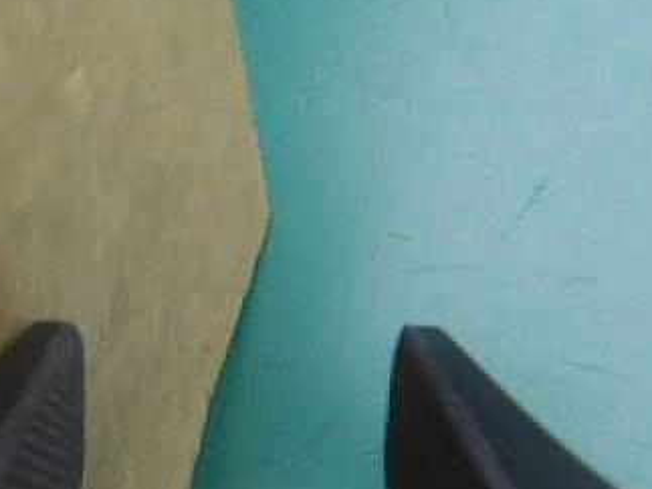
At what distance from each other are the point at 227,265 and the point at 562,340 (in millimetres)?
84

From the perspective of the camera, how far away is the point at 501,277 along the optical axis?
0.838 ft

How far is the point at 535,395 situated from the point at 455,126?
0.230 ft

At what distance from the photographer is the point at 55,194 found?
12.1 cm

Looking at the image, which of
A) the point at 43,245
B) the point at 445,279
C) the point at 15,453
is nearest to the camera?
the point at 15,453

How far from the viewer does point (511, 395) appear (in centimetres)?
25.0

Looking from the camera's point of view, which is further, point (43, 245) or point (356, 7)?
point (356, 7)

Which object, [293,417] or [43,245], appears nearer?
[43,245]

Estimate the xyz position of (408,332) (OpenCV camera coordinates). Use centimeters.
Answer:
(1.0, 1.0, 12.1)

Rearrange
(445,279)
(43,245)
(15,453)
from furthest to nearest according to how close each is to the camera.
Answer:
1. (445,279)
2. (43,245)
3. (15,453)

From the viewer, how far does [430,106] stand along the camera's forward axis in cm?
26.8

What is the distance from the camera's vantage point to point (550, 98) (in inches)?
10.41

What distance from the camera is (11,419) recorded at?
0.305 ft

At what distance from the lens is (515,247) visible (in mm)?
257

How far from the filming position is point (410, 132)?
0.877 feet

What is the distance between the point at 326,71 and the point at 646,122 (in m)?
0.083

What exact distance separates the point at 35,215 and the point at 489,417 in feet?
0.183

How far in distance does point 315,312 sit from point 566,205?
0.068 metres

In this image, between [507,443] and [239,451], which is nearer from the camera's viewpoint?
[507,443]

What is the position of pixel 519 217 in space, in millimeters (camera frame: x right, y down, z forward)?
(48, -7, 259)

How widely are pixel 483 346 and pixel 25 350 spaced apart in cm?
16.1

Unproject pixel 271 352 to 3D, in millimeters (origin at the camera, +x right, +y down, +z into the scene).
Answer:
(-14, 28, 261)

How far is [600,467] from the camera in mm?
247
